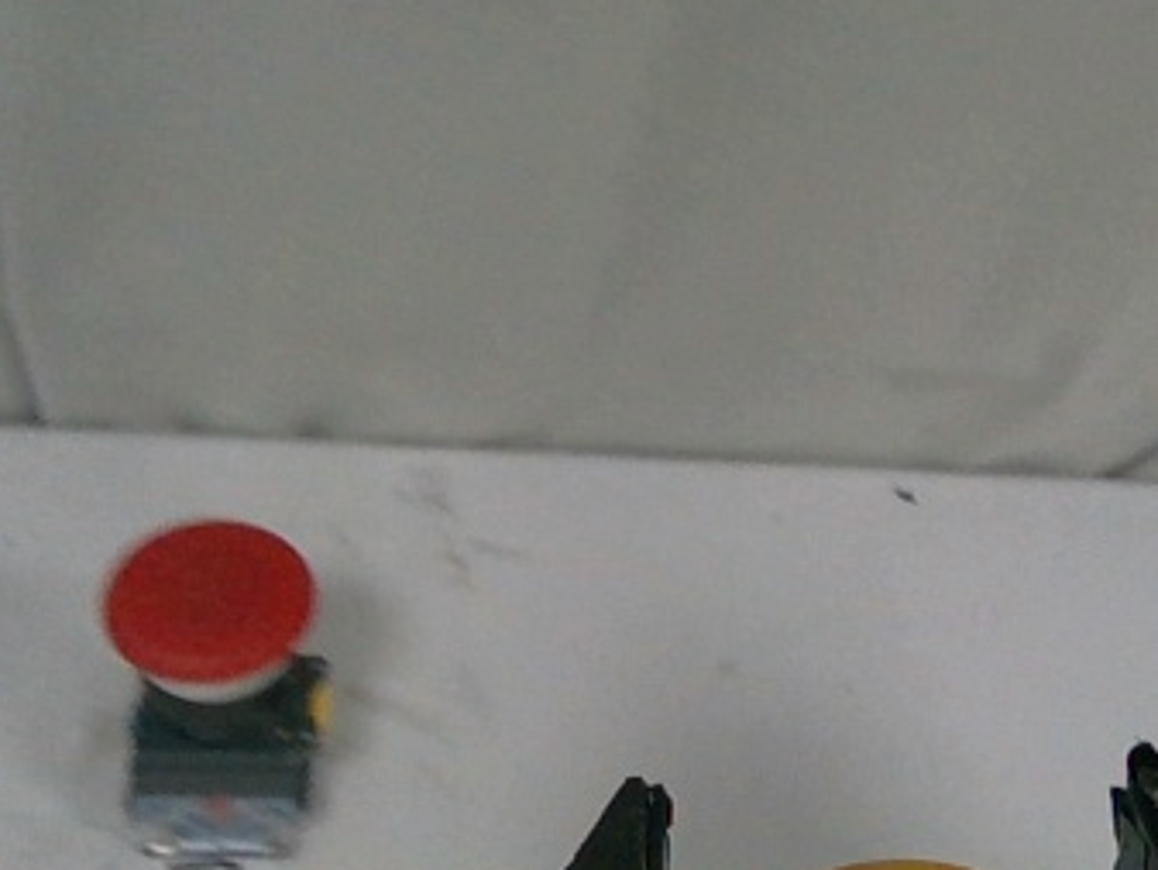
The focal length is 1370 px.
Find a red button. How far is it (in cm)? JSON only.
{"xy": [214, 600], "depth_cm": 25.2}
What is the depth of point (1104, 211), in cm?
33.6
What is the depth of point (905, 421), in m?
0.401
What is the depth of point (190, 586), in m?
0.253
